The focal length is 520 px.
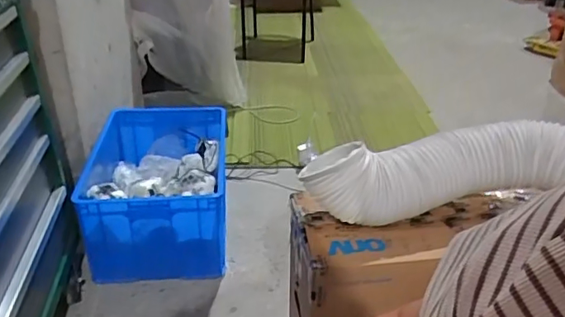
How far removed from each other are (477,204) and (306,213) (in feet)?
1.213

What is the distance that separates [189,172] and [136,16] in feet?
3.526

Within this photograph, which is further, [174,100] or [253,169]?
[174,100]

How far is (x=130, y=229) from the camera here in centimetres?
150.6

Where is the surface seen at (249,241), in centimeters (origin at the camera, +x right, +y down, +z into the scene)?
(-11.1, 28.2, 177.7)

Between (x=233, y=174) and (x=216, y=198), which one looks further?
(x=233, y=174)

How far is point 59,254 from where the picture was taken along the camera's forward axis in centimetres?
145.7

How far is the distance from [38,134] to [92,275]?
1.819 feet

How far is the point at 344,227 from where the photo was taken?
1051 millimetres

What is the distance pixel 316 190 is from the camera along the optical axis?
1.025 meters

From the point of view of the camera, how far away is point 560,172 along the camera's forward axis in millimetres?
1002

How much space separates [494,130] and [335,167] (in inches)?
13.43

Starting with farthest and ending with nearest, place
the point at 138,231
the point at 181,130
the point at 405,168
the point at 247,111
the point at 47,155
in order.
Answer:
1. the point at 247,111
2. the point at 181,130
3. the point at 138,231
4. the point at 47,155
5. the point at 405,168

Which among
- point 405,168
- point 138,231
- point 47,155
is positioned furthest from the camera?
point 138,231

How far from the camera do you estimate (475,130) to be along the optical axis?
1058mm

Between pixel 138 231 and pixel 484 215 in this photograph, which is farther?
pixel 138 231

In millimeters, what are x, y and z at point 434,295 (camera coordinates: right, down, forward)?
(100, 91, 345)

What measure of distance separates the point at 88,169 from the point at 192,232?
46.6cm

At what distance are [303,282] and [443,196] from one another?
1.108 feet

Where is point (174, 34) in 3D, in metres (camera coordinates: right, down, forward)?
(-0.523, -0.604, 2.542)

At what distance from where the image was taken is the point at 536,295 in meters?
0.240

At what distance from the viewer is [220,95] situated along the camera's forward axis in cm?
285.3

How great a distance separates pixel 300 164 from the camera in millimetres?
2193
